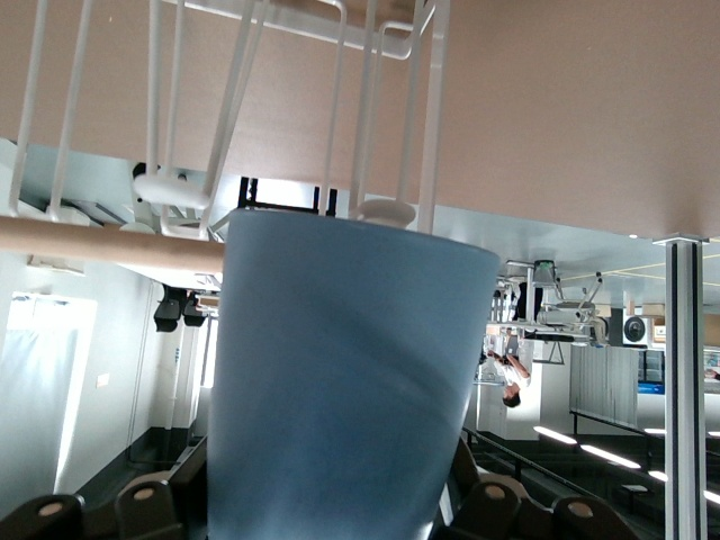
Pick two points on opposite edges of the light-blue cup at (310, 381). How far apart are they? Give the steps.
Real span ≈ 6.3 cm
Endpoints: (215, 372), (469, 396)
Apparent span = sqrt((469 - 215)^2 + (396 - 372)^2) = 255 px
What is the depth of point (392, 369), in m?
0.094
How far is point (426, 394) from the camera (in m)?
0.100
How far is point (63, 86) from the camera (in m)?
0.375
